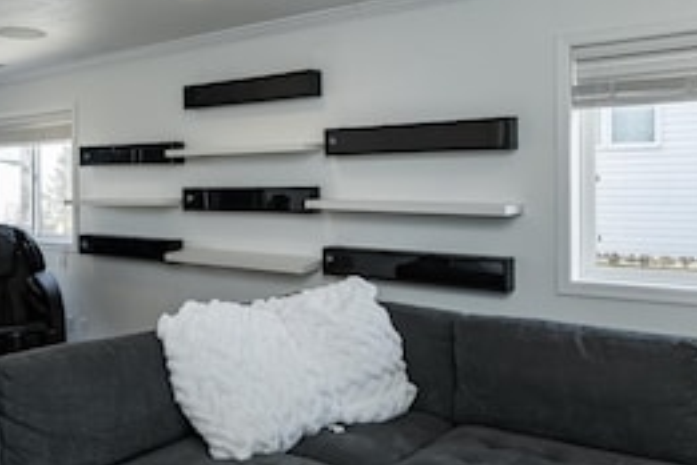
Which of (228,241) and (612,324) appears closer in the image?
(612,324)

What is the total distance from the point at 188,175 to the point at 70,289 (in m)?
1.49

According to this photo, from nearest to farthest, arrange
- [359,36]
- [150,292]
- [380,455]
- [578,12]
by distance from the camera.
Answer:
[380,455], [578,12], [359,36], [150,292]

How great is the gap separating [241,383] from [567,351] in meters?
1.11

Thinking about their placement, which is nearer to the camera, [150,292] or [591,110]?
[591,110]

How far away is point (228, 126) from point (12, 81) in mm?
2354

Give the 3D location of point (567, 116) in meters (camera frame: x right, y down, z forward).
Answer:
(0.87, -0.49, 3.14)

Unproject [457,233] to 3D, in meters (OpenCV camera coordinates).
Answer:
(0.47, 0.00, 3.43)

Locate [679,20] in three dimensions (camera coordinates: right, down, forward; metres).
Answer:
(1.21, -0.80, 2.90)

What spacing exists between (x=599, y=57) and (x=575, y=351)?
4.00 feet

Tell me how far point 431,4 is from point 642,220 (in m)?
1.30

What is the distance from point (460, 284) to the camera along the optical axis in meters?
3.37

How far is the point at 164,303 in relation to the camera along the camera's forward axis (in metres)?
4.58

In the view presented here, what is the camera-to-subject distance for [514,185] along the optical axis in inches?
129

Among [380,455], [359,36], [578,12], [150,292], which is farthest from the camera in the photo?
[150,292]

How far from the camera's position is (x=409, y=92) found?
139 inches

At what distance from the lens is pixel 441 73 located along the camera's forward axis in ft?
11.2

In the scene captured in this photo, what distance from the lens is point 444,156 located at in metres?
3.45

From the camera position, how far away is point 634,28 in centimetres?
298

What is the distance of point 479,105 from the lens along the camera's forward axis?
333 cm

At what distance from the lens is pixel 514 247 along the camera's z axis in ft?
10.8

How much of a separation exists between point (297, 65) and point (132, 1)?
948 millimetres

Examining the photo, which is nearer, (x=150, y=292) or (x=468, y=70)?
(x=468, y=70)
